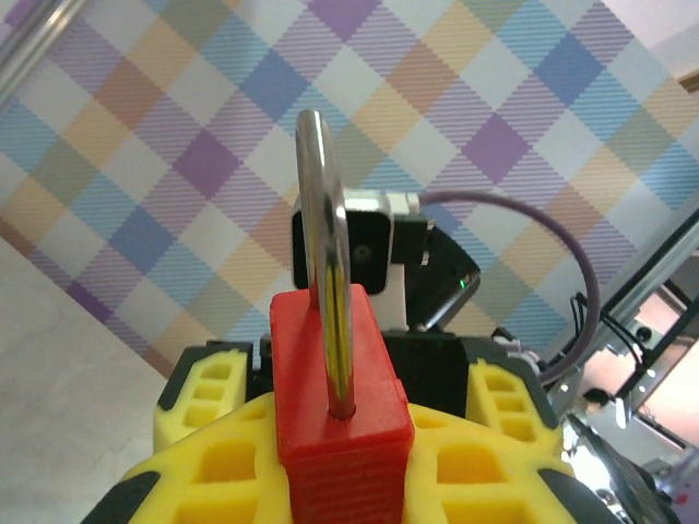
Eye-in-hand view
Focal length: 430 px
Operator: Looking at this photo, what's the depth of pixel (74, 38)? Roughly is fine.
Robot: 0.71 m
Operator: What is the distance between the camera and pixel (282, 119)? Roughly is fine.
Robot: 0.73 m
Operator: distance camera pixel (117, 193)
Roughly is fine.
Robot: 0.74 m
Operator: Roughly how much farther back than pixel (454, 367) is pixel (685, 214)? Roughly is fine.
Robot: 0.56 m
Operator: Let me check the distance from pixel (74, 38) to pixel (32, 231). Roughly is fine.
Robot: 0.34 m
Operator: Would you say pixel (153, 97) sits under 1.1 m away from the camera?
Robot: yep
